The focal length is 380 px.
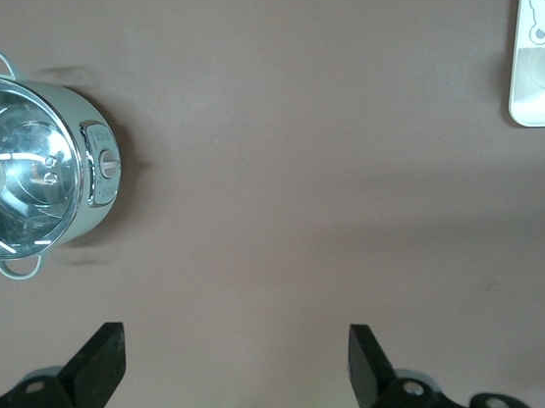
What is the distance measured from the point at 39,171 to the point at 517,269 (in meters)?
0.76

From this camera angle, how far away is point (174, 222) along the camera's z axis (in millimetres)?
625

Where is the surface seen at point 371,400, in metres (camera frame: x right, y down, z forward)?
(0.032, 0.063, 0.122)

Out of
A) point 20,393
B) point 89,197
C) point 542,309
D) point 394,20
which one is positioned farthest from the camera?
point 542,309

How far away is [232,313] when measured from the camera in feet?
2.14

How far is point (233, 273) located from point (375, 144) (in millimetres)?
309

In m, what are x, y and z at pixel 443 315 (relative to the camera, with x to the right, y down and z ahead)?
(0.283, 0.185, 0.637)

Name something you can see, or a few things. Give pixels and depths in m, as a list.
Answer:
- tray [529, 109]: 0.567 m

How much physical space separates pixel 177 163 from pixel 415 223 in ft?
1.29

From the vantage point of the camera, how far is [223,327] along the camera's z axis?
65.6cm

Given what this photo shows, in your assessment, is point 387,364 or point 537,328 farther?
point 537,328

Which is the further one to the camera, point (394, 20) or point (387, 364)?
point (394, 20)

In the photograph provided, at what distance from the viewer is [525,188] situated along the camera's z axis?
595 millimetres

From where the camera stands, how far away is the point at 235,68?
577 millimetres

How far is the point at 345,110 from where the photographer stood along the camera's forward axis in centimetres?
58.3

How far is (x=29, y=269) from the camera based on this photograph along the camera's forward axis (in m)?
0.64

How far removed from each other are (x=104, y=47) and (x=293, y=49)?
0.29m

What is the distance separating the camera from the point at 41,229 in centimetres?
54.2
